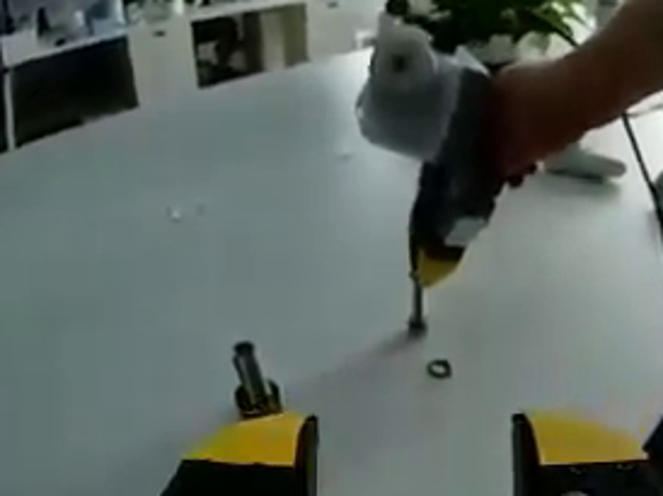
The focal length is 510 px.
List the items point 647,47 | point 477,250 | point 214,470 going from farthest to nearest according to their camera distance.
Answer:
point 477,250
point 647,47
point 214,470

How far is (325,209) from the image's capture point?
2.084 feet

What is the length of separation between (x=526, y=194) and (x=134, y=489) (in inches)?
21.67

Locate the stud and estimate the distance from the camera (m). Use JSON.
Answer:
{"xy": [250, 376], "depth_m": 0.351}

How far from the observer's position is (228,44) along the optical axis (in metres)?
4.101

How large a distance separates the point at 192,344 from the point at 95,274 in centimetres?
19.0

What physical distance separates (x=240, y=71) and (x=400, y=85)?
13.726 ft

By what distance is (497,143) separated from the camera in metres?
0.295

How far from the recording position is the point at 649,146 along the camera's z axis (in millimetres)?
722

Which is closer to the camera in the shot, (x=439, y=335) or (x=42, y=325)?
(x=439, y=335)

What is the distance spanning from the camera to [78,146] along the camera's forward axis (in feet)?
3.105

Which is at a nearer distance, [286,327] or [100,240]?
[286,327]

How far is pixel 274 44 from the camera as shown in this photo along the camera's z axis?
11.748 feet

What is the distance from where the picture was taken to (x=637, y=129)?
30.94 inches

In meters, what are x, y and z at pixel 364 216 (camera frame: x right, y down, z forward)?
(0.039, -0.037, 0.613)

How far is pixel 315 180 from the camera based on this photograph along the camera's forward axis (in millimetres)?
711

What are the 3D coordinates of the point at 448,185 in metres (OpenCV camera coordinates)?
(0.074, -0.039, 0.316)
